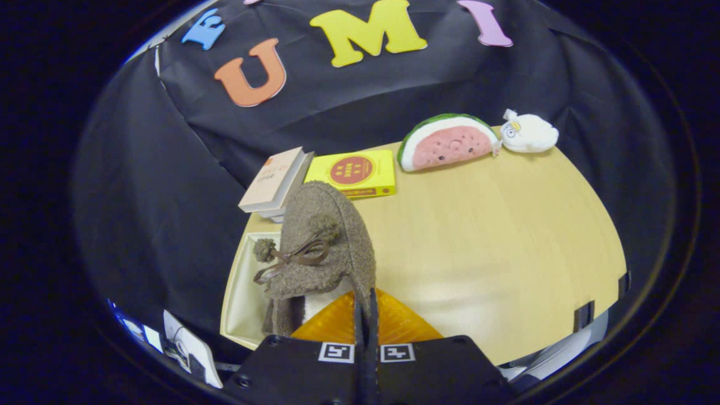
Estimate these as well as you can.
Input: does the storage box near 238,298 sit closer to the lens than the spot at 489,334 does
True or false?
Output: False
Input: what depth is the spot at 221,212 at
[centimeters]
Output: 92.6
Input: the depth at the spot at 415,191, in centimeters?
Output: 52.9
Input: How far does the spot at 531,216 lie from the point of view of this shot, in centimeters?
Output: 35.3
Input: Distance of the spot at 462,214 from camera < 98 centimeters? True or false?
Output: True
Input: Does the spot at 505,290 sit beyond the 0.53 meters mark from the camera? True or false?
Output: False
